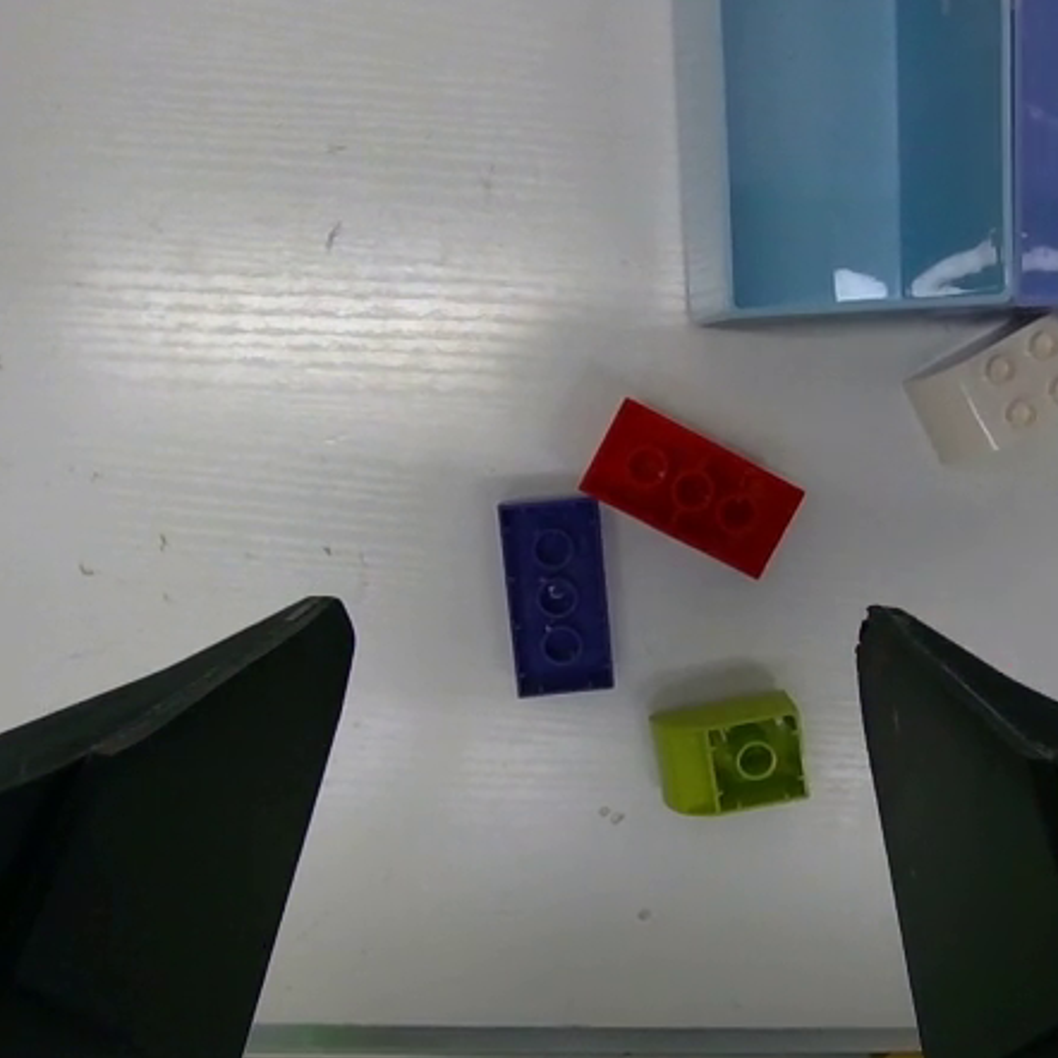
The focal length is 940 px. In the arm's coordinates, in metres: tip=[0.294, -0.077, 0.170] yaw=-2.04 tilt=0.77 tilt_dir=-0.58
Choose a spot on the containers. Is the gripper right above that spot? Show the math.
Containers: at (987, 128)
Spot straight below the gripper: (562, 513)
Gap right in the picture ≈ 0.107 m
Gap up in the picture ≈ 0.106 m
Picture right, in the arm's axes = (cos(yaw), sin(yaw)) = (cos(-2.04), sin(-2.04)) = (-0.452, -0.892)
Picture up, in the arm's axes = (-sin(yaw), cos(yaw)) = (0.892, -0.452)
Move = gap right · picture right + gap up · picture up = 0.107 · (-0.452, -0.892) + 0.106 · (0.892, -0.452) = (0.046, -0.143) m
Target = tip + move = (0.294, -0.077) + (0.046, -0.143) = (0.340, -0.220) m
Distance to move = √(0.046² + (-0.143)²) = 0.150 m
Lined up (within 0.02 m)? 0.150 ≥ 0.02, so no
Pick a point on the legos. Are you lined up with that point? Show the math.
Legos: at (690, 487)
Spot straight below the gripper: (562, 513)
Gap right in the picture ≈ 0.039 m
Gap up in the picture ≈ 0.010 m
Picture right, in the arm's axes = (cos(yaw), sin(yaw)) = (cos(-2.04), sin(-2.04)) = (-0.452, -0.892)
Picture up, in the arm's axes = (-sin(yaw), cos(yaw)) = (0.892, -0.452)
Move = gap right · picture right + gap up · picture up = 0.039 · (-0.452, -0.892) + 0.010 · (0.892, -0.452) = (-0.009, -0.039) m
Target = tip + move = (0.294, -0.077) + (-0.009, -0.039) = (0.285, -0.116) m
Distance to move = √((-0.009)² + (-0.039)²) = 0.040 m
Lined up (within 0.02 m)? 0.040 ≥ 0.02, so no
